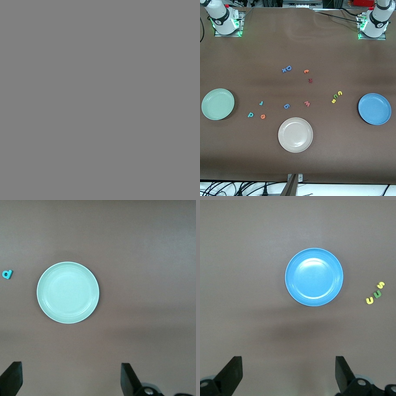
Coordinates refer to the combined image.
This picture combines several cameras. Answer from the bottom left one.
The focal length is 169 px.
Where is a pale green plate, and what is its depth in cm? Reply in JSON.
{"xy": [68, 292], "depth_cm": 55.9}
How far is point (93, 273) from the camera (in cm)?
55.2
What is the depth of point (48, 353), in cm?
60.2
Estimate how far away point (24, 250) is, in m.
0.535
